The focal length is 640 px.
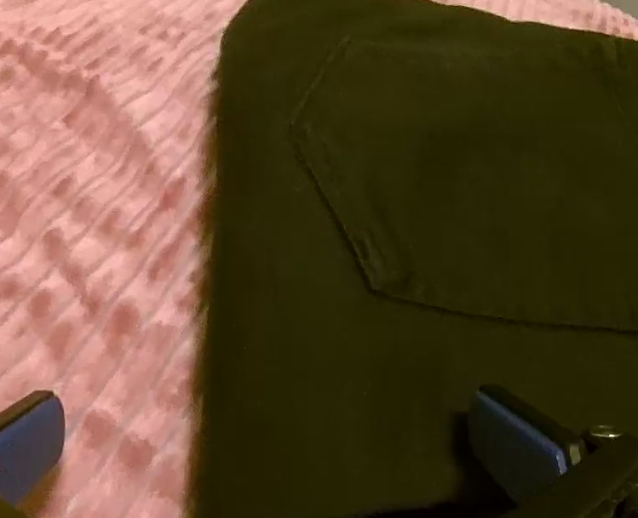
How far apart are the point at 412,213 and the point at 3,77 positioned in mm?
214

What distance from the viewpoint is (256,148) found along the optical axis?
188 mm

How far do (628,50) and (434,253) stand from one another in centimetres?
17.4

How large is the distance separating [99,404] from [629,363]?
0.500ft

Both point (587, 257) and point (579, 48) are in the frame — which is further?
point (579, 48)

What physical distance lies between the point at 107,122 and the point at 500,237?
0.569 feet

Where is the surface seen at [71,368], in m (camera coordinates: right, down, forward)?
(-0.074, 0.033, 0.179)

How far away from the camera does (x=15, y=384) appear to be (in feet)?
0.555

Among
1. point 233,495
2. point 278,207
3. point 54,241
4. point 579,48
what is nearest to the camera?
point 233,495

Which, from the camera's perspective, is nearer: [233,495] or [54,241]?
[233,495]

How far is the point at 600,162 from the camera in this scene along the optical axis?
212 millimetres

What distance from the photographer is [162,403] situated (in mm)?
181

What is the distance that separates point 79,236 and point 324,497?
13.4 cm

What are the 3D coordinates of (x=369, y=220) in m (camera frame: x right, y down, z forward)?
(0.014, -0.010, 0.175)

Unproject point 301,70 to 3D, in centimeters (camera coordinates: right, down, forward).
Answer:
(-0.6, -6.5, 21.4)

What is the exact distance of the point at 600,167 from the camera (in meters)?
0.210

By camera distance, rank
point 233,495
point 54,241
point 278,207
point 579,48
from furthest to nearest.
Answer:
point 579,48 → point 54,241 → point 278,207 → point 233,495

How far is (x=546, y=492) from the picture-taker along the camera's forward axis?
0.082 meters

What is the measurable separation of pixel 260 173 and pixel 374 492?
9.5cm

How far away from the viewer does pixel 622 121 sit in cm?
23.0

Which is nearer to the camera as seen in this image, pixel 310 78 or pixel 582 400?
pixel 582 400

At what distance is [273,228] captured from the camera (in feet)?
0.558

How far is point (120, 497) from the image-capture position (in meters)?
0.158
